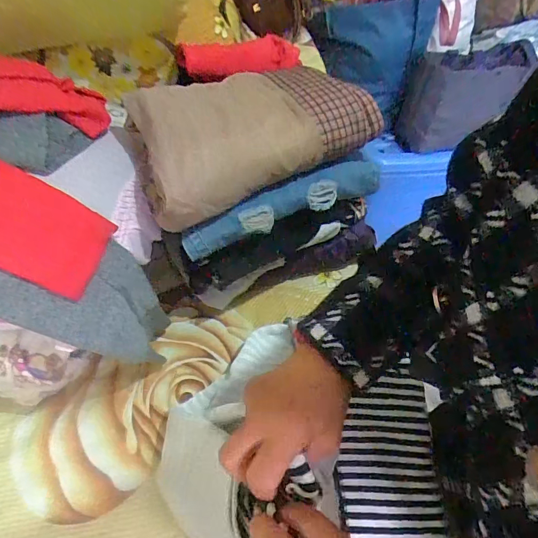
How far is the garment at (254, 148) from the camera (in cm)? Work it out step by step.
Edges: (146, 199), (372, 97)
Physical size ≈ 29.3 cm
Apparent size = √((372 − 146)² + (199 − 97)²) = 248 px
Focal length ≈ 420 px
Depth = focal length × physical size ÷ apparent size = 420 × 29.3 ÷ 248 = 49.6 cm
